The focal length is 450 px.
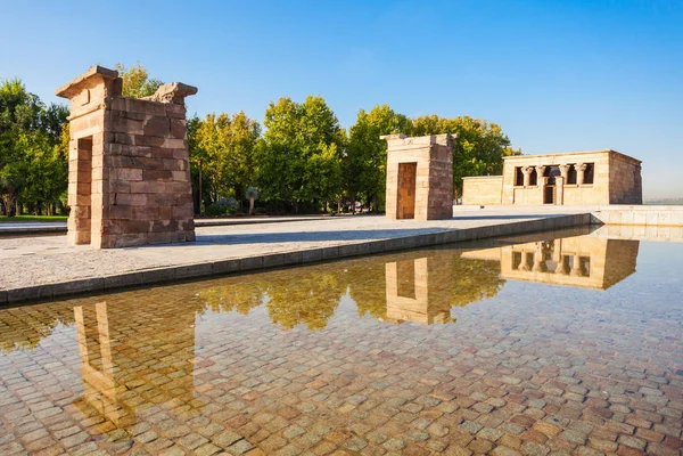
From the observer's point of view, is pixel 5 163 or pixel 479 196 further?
pixel 479 196

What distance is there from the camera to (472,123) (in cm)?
5603

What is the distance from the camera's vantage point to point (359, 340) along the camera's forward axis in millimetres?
4309

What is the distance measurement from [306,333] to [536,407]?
2.29 meters

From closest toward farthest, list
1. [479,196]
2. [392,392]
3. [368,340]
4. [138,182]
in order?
[392,392] → [368,340] → [138,182] → [479,196]

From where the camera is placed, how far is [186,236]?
11320mm

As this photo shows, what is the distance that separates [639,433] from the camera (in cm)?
261

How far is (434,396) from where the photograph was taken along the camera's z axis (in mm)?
3092

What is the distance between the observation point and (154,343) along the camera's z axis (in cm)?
418

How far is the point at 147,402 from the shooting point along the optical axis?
3.00 meters

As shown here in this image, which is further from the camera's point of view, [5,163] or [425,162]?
[5,163]

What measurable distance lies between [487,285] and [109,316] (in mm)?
5308

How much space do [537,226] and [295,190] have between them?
21.5m

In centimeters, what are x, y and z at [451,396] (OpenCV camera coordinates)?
(75, 115, 309)

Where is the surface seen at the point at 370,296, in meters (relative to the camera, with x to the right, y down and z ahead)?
(0.40, 0.95, 6.21)

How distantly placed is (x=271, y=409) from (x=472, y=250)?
9.83 m

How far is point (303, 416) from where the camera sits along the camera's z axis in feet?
9.20

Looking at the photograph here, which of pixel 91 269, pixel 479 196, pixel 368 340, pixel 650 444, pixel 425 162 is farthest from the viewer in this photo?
pixel 479 196

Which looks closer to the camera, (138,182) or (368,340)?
(368,340)

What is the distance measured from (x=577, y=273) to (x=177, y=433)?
7910 mm

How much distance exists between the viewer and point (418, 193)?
20.3m

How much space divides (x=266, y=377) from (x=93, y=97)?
31.8 feet

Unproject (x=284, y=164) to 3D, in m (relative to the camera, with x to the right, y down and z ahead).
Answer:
(-4.64, -5.10, 36.31)
